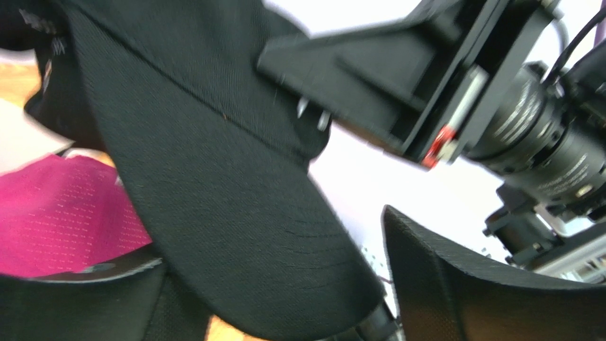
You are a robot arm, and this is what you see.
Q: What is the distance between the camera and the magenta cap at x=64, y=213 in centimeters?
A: 20.6 centimetres
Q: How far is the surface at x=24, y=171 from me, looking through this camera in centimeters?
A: 23.8 centimetres
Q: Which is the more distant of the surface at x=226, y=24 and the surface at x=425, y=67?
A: the surface at x=425, y=67
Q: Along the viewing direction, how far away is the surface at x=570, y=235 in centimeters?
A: 39.2 centimetres
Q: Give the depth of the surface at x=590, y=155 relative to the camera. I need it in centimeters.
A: 17.4 centimetres
